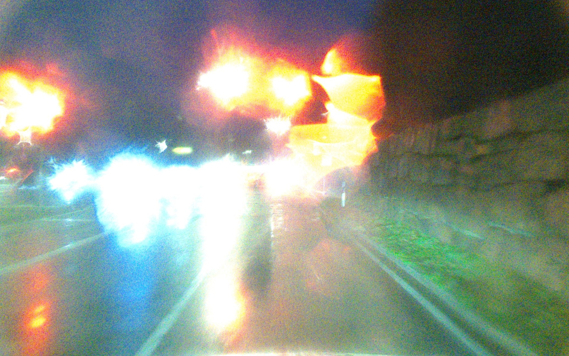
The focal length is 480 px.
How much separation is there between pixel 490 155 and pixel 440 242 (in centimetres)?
213

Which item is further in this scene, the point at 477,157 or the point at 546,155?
the point at 477,157

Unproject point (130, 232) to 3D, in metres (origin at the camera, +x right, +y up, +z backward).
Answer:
(-3.71, -1.25, -11.69)

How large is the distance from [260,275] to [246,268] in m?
0.75

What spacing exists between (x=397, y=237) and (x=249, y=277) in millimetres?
4468

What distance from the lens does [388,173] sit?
14.2 metres

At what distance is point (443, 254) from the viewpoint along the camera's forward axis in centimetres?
802

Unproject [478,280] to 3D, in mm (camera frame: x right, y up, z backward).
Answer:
(2629, -1315, -6490)

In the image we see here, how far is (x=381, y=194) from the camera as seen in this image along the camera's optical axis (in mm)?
15152

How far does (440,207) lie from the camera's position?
31.6ft

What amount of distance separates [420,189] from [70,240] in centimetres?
771

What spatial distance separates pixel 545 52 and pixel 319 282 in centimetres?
985

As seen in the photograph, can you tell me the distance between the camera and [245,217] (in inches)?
639

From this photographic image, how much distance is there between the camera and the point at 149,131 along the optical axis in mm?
37277

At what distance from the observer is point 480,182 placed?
7903mm

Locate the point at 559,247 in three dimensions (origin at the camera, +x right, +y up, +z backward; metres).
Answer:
(3.16, -0.76, -5.49)

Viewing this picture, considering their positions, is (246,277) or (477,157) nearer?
(246,277)

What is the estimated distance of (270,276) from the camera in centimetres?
722

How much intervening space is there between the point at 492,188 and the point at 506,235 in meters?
1.06

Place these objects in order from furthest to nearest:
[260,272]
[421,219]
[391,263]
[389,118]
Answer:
[389,118] → [421,219] → [391,263] → [260,272]

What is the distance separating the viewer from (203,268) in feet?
25.0

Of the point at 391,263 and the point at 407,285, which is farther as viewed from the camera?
the point at 391,263

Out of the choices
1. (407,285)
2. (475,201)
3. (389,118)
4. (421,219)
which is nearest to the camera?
(407,285)
